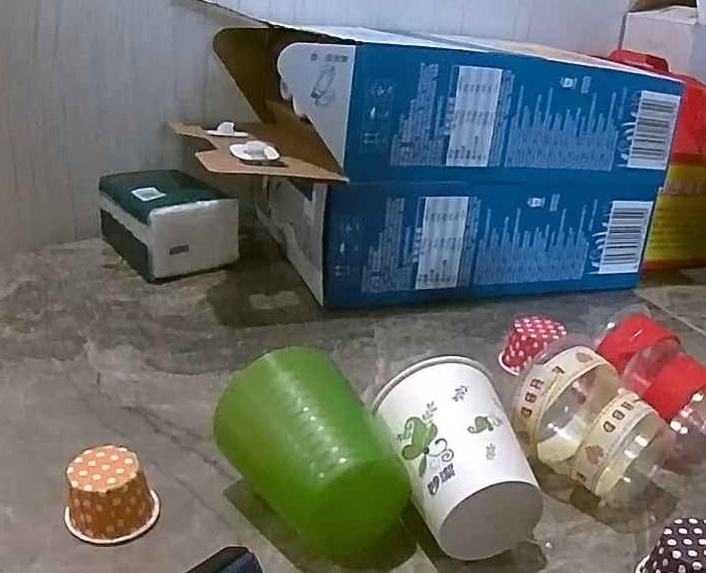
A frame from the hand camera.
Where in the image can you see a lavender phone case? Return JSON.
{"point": null}
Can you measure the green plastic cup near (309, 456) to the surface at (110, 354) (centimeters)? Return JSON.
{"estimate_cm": 23.9}
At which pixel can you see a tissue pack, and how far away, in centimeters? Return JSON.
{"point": [169, 225], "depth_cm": 60.0}
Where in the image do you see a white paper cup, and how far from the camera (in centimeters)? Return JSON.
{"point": [460, 471], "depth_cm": 30.4}
